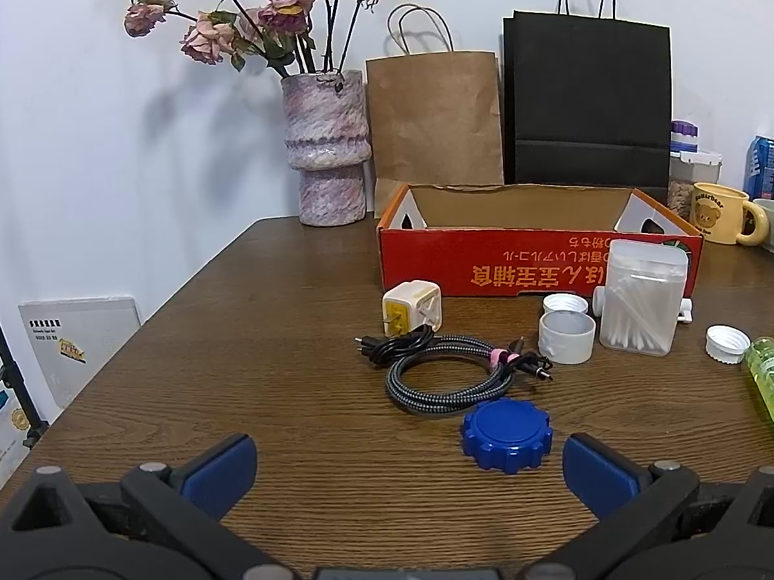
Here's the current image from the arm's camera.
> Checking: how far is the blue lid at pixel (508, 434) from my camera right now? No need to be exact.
about 0.27 meters
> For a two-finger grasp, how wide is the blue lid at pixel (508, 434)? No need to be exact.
about 0.05 meters
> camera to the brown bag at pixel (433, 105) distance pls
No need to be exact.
about 0.69 meters
